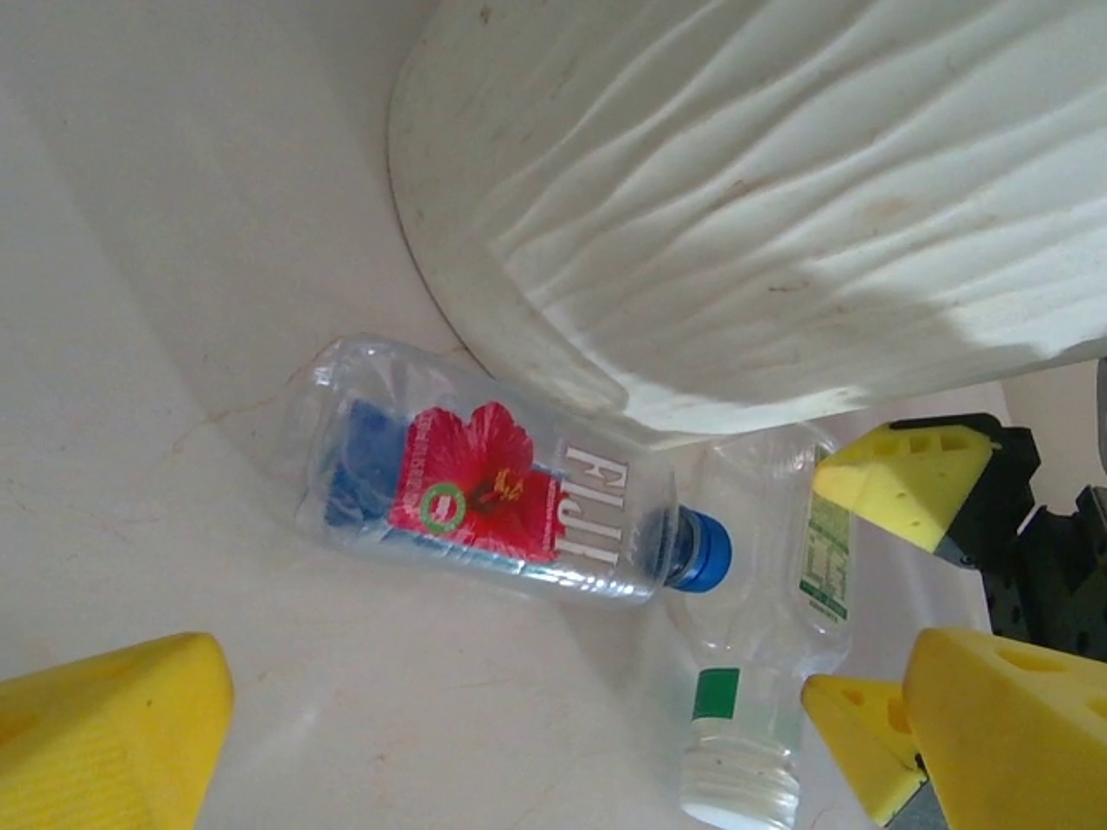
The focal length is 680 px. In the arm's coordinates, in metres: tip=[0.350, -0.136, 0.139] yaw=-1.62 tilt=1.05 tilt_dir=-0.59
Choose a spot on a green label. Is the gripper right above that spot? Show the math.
Green label: at (715, 695)
Where the gripper would land: (258, 681)
Error right in the picture ≈ 0.153 m
Error up in the picture ≈ -0.005 m
Picture right, in the arm's axes = (cos(yaw), sin(yaw)) = (cos(-1.62), sin(-1.62)) = (-0.049, -0.999)
Picture up, in the arm's axes = (-sin(yaw), cos(yaw)) = (0.999, -0.049)
Move = error right · picture right + error up · picture up = 0.153 · (-0.049, -0.999) + (-0.005) · (0.999, -0.049) = (-0.012, -0.153) m
New position = tip + move = (0.350, -0.136) + (-0.012, -0.153) = (0.338, -0.289) m
Distance to move = √((-0.012)² + (-0.153)²) = 0.153 m
Lined up (within 0.02 m)? 0.153 ≥ 0.02, so no
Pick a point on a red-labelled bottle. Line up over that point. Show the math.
Red-labelled bottle: at (493, 493)
Where the gripper would land: (258, 681)
Error right in the picture ≈ 0.037 m
Error up in the picture ≈ 0.047 m
Picture right, in the arm's axes = (cos(yaw), sin(yaw)) = (cos(-1.62), sin(-1.62)) = (-0.049, -0.999)
Picture up, in the arm's axes = (-sin(yaw), cos(yaw)) = (0.999, -0.049)
Move = error right · picture right + error up · picture up = 0.037 · (-0.049, -0.999) + 0.047 · (0.999, -0.049) = (0.045, -0.039) m
New position = tip + move = (0.350, -0.136) + (0.045, -0.039) = (0.395, -0.175) m
Distance to move = √(0.045² + (-0.039)²) = 0.060 m
Lined up before the move (within 0.02 m)? 0.060 ≥ 0.02, so no
